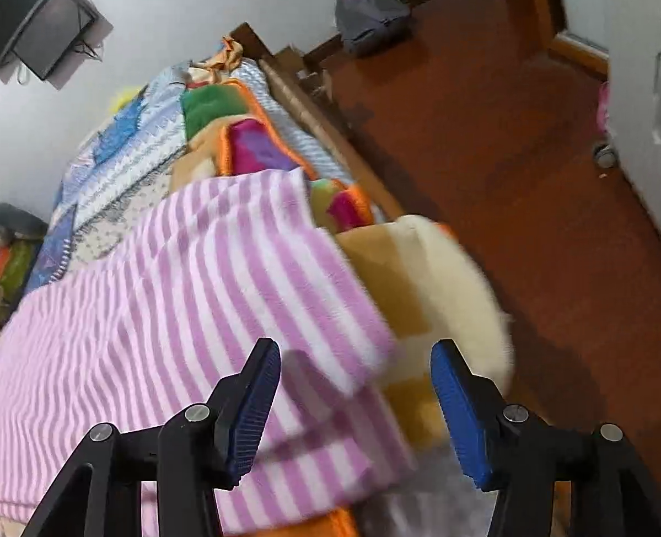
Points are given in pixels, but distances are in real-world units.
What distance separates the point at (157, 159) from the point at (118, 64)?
about 55.1 inches
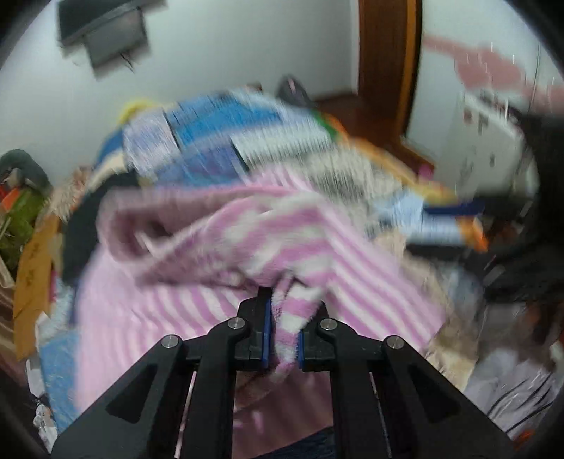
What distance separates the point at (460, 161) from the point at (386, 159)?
about 26.8 inches
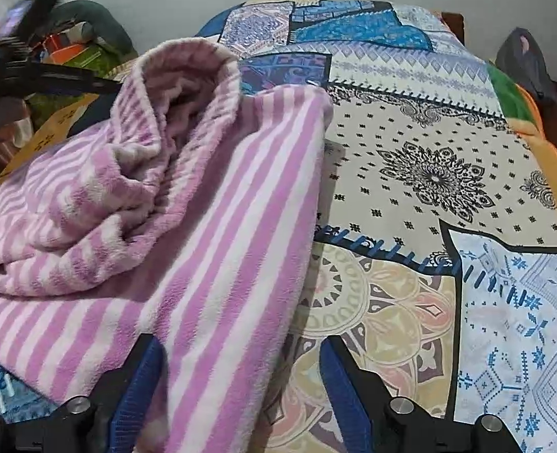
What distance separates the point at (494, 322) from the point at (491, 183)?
about 5.8 inches
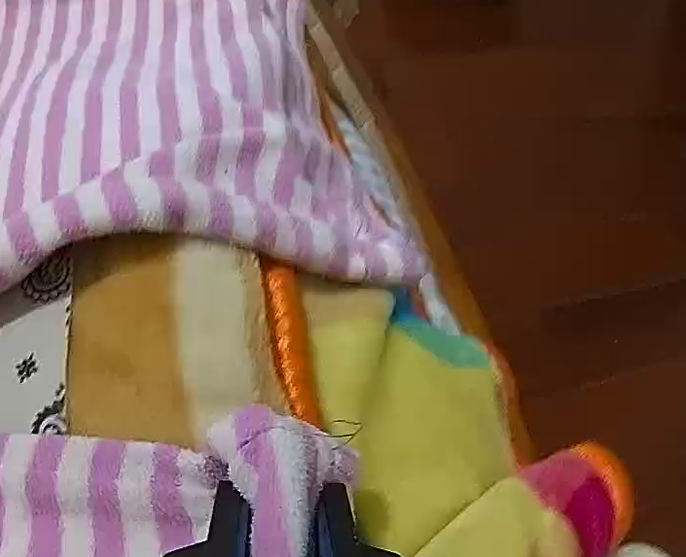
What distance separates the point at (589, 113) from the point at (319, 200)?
about 41.0 inches
